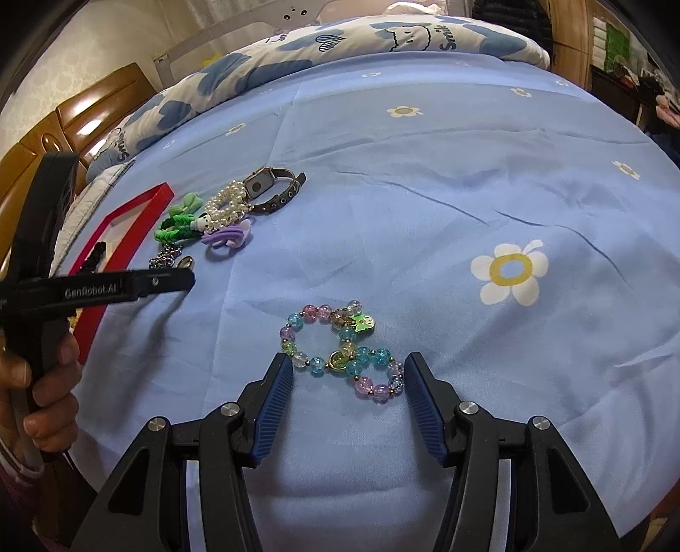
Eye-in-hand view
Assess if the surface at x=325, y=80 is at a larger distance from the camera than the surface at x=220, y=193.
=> yes
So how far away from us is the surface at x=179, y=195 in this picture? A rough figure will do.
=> 0.31 m
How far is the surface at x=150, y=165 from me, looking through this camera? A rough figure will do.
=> 0.49 m
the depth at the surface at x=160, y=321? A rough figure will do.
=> 0.17 m
